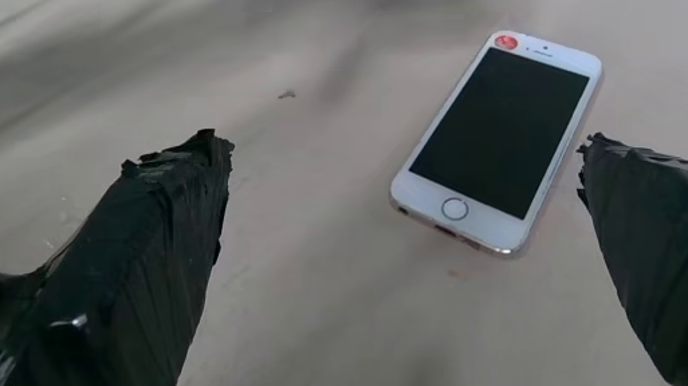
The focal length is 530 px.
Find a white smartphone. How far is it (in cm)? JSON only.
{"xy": [475, 178], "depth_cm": 21.0}
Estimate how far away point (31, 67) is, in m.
0.28
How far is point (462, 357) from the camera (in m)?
0.17
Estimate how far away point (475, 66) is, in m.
0.25
